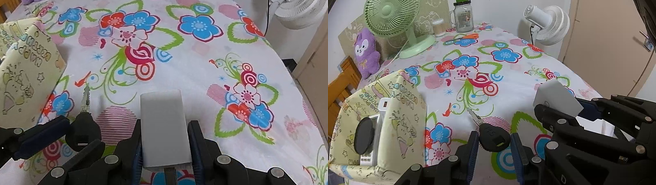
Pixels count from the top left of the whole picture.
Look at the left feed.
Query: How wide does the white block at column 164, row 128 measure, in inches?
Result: about 1.0 inches
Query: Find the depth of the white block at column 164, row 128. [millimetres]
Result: about 93 millimetres
